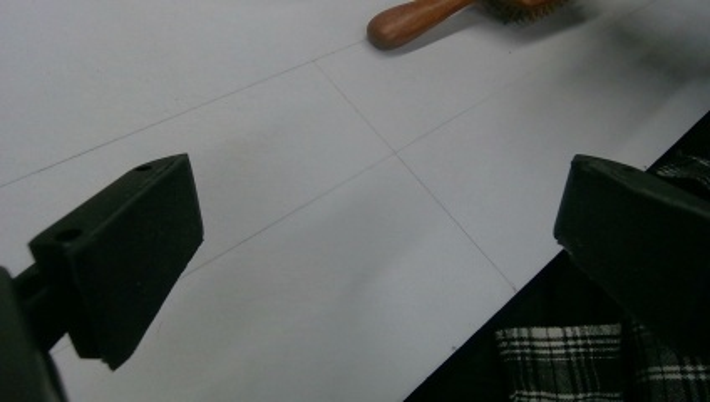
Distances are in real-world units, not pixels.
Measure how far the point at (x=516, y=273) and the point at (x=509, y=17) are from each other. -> Roughly 23.6 cm
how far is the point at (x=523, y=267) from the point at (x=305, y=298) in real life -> Roughly 12.5 cm
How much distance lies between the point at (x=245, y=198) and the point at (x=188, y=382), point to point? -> Roughly 9.3 cm
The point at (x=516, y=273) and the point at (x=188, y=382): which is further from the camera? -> The point at (x=516, y=273)
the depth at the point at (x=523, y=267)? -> Roughly 20.8 cm
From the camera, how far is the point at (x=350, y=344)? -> Roughly 17.5 cm
